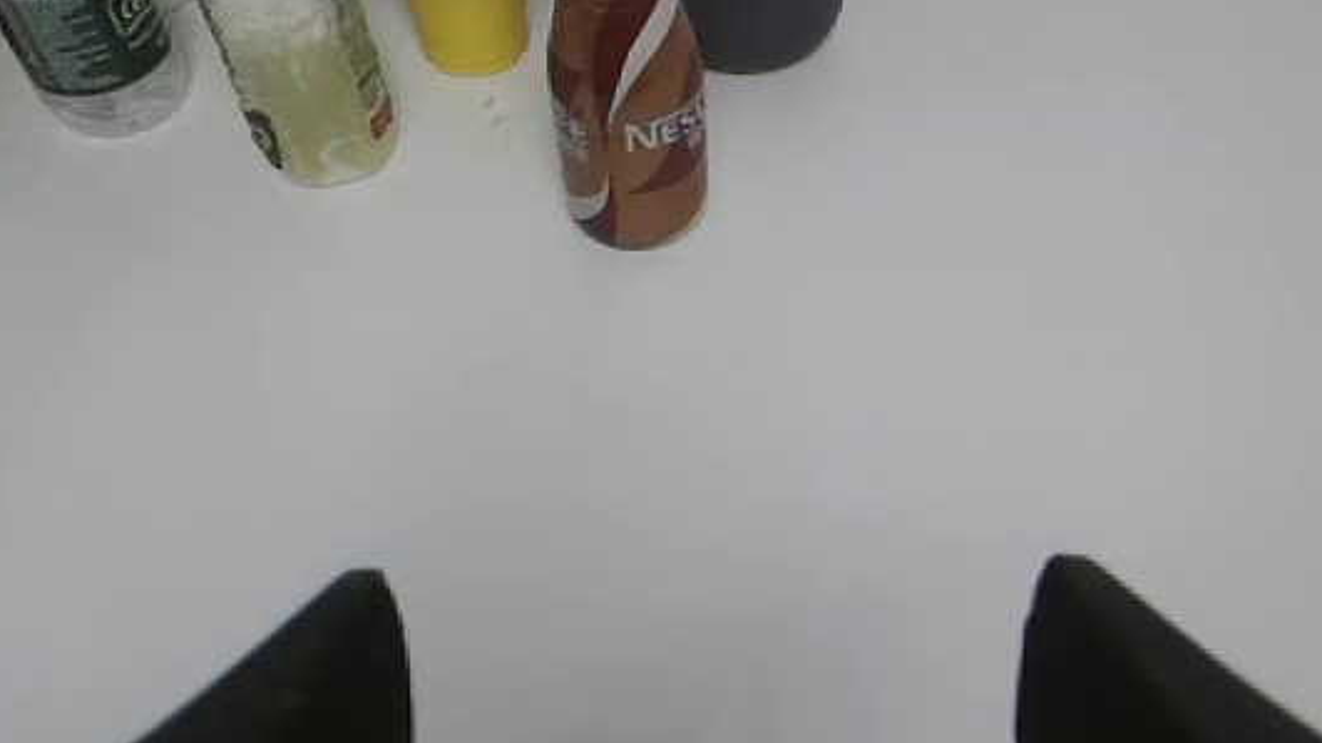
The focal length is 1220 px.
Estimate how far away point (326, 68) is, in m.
0.448
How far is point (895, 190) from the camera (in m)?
0.482
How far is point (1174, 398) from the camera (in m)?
0.417
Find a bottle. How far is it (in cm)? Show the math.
Pixel: (624, 65)
Endpoints: (550, 50), (699, 50)
Apparent size = 699 - 550 = 149 px
True size ≈ 5.0 cm
Depth = focal length * true size / apparent size = 1220 * 5.0 / 149 = 40.9 cm
